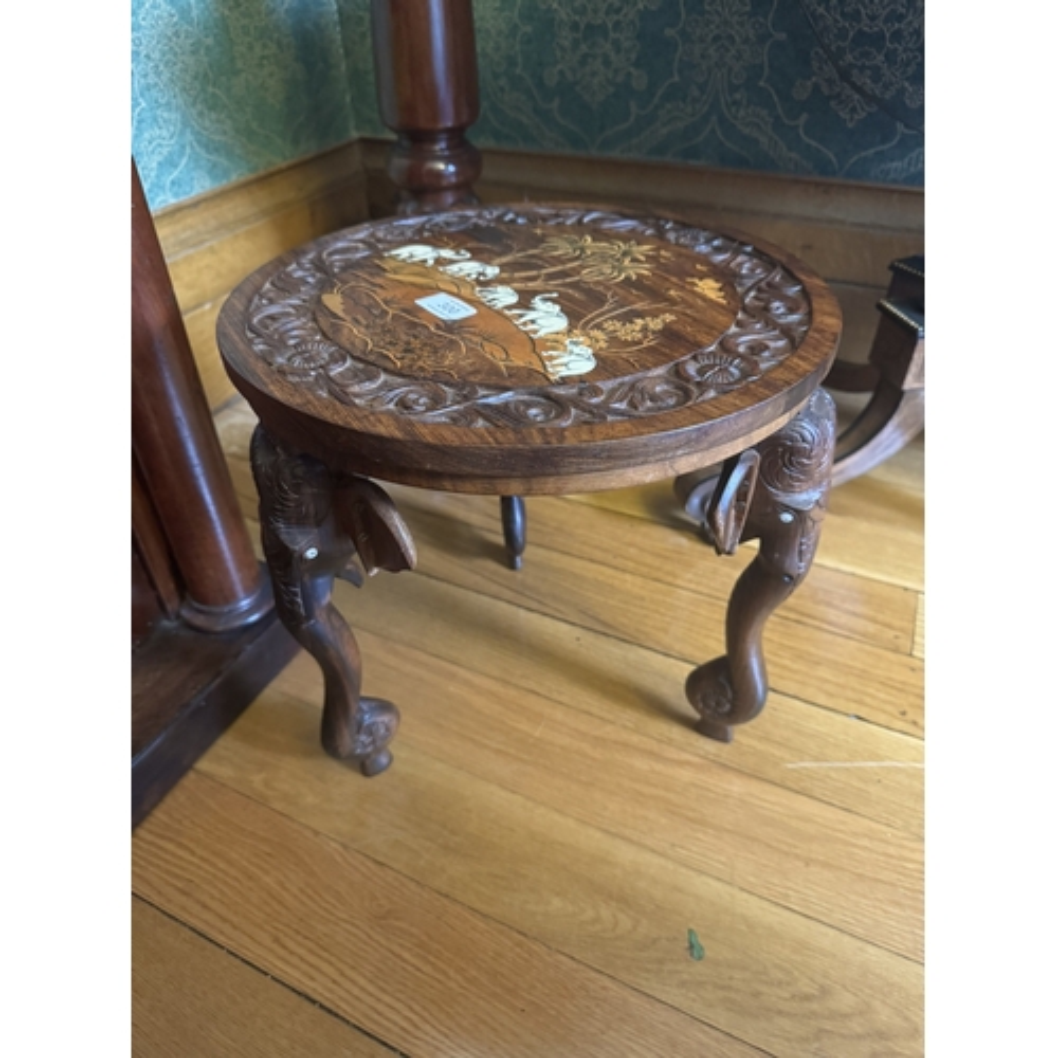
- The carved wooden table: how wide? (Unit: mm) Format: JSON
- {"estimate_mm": 364}
